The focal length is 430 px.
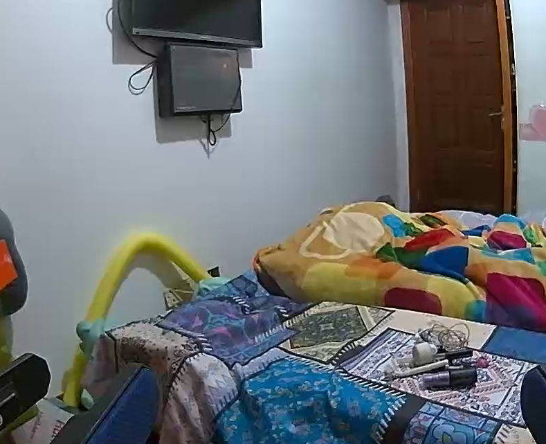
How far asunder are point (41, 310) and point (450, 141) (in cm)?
290.0

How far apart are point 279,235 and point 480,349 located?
1625 millimetres

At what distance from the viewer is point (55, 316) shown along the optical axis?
4.280ft

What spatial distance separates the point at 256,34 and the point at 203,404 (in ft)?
5.459

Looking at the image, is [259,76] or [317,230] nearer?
[317,230]

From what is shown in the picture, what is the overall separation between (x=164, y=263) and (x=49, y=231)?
510 mm

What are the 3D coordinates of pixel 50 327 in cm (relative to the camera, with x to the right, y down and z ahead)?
(-77.3, 33.8, 128.6)

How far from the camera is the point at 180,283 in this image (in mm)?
1738

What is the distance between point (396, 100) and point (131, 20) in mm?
2441

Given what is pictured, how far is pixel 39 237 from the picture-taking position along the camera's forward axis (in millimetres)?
1257

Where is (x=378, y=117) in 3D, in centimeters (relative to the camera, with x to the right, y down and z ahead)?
(77.1, -78.8, 305.1)

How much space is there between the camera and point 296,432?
1.929 ft

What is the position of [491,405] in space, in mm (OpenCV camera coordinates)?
(303, 260, 505)

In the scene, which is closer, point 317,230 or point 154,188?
point 317,230

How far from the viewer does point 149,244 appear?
156.2 cm

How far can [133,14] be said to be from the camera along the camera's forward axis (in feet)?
4.426

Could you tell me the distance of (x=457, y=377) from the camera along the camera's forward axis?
1.855 ft

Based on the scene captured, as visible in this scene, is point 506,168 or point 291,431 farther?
point 506,168

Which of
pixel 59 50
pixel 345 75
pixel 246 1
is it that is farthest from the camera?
pixel 345 75

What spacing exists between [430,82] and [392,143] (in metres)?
0.579

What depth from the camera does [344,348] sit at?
28.89 inches

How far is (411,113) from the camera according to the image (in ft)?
10.441

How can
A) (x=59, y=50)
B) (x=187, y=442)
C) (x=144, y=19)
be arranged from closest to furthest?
(x=187, y=442) → (x=59, y=50) → (x=144, y=19)
